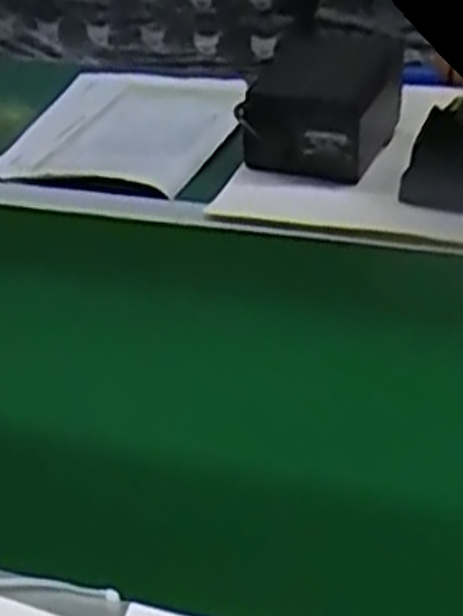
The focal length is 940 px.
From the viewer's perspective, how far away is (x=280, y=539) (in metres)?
0.92

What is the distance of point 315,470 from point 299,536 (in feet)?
0.23

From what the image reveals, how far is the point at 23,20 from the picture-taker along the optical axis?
2283 mm

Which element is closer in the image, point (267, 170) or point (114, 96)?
point (267, 170)

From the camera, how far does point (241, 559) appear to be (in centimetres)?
92.8

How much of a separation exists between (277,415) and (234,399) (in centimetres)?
4.4

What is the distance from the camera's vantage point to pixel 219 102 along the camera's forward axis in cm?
104.2

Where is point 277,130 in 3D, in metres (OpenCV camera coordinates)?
(0.042, -0.161, 0.875)

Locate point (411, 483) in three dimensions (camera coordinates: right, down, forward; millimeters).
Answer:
(168, 165, 880)

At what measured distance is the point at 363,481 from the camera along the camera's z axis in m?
0.90

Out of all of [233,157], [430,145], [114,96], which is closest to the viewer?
[430,145]

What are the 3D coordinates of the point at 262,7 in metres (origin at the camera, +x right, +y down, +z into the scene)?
(0.068, -0.661, 2.134)

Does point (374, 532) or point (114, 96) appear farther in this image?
point (114, 96)

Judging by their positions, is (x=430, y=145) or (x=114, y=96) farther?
(x=114, y=96)

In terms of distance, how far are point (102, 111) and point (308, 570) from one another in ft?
1.74

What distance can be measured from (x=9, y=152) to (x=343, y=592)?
0.55 meters

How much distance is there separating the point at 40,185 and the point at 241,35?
139.7cm

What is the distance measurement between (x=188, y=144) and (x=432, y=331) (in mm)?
302

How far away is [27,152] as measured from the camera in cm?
94.2

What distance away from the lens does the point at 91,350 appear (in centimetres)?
90.2

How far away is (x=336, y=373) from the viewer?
2.925ft

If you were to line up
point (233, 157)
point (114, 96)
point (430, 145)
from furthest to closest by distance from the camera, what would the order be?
point (114, 96)
point (233, 157)
point (430, 145)

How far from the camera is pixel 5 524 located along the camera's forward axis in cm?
94.2
